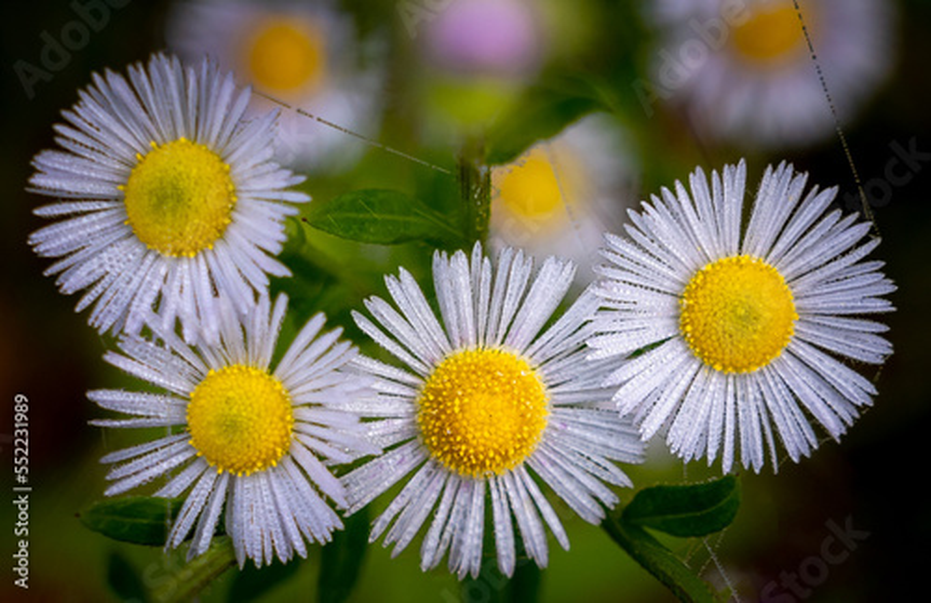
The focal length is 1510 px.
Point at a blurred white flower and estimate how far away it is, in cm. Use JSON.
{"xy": [565, 194], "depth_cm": 10.5}
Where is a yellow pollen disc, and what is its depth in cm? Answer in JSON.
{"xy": [483, 412], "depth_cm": 8.3}
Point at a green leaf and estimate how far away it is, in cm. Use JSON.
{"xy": [380, 218], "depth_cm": 8.2}
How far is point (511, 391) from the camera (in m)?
0.084
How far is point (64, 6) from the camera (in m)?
0.104
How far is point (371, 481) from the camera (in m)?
0.084
